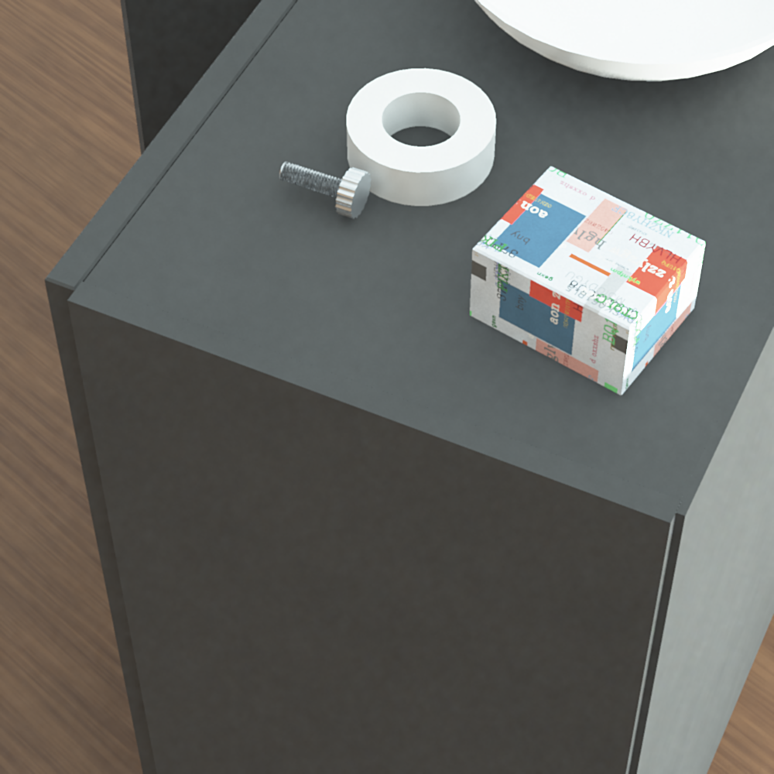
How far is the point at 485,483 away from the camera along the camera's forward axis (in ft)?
2.465

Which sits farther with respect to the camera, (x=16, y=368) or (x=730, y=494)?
(x=16, y=368)

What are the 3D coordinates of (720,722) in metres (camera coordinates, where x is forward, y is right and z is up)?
(1.223, 0.200, -0.201)

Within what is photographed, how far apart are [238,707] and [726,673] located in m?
0.304

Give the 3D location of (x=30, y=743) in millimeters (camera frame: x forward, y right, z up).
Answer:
(1273, -222, -222)

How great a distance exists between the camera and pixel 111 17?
1.705 meters

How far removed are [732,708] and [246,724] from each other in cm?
40.6

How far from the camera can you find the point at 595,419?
2.457 ft

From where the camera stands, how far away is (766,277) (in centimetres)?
79.3

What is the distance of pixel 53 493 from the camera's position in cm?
139.5

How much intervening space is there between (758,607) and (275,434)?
0.488 metres

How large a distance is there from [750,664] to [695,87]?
533mm

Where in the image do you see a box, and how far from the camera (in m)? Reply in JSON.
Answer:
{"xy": [585, 279], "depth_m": 0.741}

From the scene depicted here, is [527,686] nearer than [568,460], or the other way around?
[568,460]

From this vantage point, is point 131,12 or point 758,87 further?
point 131,12

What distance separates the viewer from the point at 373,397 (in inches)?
29.73

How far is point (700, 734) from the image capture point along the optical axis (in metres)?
1.114

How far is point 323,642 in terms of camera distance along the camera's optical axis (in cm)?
89.4
